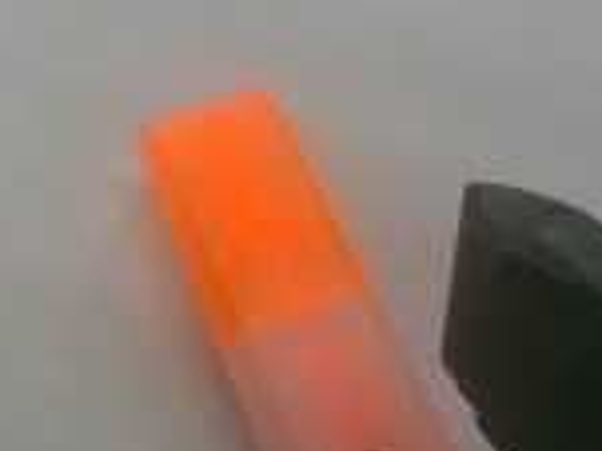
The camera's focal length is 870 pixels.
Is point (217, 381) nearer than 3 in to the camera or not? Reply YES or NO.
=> NO.
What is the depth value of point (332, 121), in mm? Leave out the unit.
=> 163
